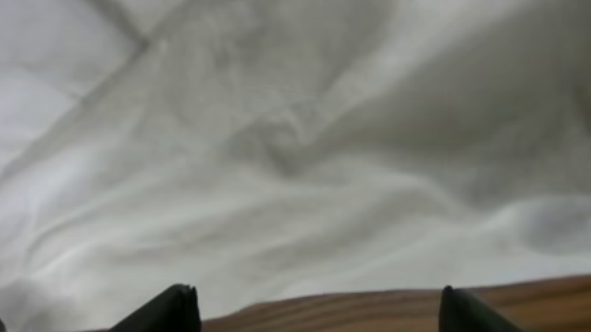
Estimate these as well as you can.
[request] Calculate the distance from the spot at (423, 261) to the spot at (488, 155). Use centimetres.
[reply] about 5.5cm
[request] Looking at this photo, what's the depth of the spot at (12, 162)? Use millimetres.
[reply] about 233mm
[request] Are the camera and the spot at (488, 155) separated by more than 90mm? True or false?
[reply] true
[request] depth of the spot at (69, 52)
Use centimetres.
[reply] about 16.6cm
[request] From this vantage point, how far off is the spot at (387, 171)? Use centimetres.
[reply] about 14.2cm
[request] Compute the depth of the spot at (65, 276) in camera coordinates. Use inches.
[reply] about 11.7in
